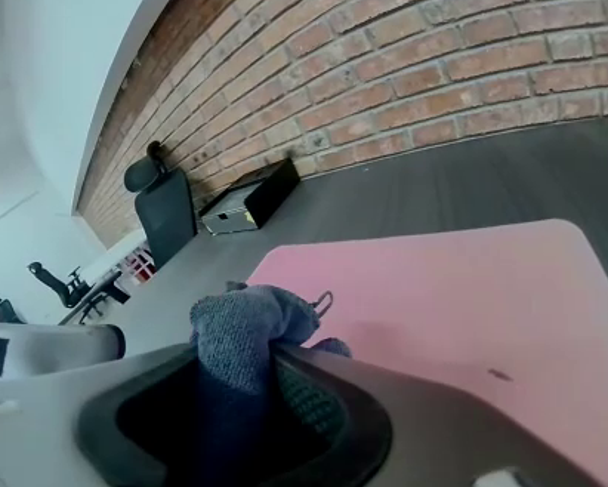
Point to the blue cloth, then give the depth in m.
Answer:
[241, 324], 0.091 m

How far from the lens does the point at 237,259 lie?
0.44 m

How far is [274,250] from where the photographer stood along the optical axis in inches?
15.95

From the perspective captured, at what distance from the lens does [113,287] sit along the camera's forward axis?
84.6cm

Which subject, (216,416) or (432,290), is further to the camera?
(432,290)

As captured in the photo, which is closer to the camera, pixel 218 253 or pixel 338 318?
pixel 338 318

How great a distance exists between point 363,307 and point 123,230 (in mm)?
2419

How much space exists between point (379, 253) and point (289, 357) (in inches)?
9.23

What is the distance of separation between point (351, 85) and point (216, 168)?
553 millimetres

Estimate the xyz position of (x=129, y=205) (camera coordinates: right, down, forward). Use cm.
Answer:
(-131.0, -29.3, 133.3)

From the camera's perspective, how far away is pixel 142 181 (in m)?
0.81

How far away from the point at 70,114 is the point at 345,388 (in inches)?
62.89

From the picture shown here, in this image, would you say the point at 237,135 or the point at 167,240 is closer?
the point at 237,135

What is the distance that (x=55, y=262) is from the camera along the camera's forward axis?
85.47 inches

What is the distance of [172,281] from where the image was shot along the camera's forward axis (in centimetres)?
46.4

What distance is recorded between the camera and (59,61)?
43.4 centimetres

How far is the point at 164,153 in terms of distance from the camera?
825mm

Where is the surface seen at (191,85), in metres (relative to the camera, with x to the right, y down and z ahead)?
(-0.340, -0.531, 0.569)
